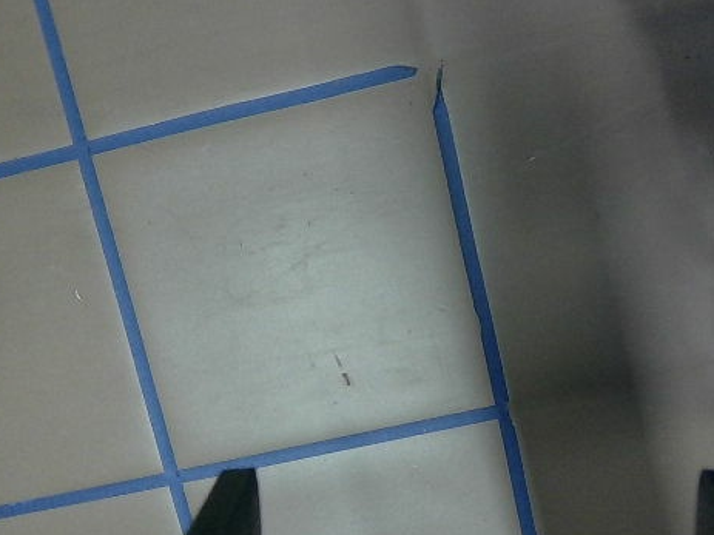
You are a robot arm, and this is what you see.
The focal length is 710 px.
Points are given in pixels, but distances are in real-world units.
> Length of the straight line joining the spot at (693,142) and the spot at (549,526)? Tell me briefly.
~279mm
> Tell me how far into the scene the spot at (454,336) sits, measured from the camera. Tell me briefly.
About 484mm.
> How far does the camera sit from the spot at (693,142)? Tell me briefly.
I'd say 447mm.
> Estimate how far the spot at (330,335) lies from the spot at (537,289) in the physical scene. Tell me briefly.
Around 144mm, point to point.
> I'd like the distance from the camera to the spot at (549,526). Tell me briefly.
I'd estimate 494mm.
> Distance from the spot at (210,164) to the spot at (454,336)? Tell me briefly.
Roughly 202mm.
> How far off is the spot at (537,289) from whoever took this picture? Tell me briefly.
Maybe 472mm.
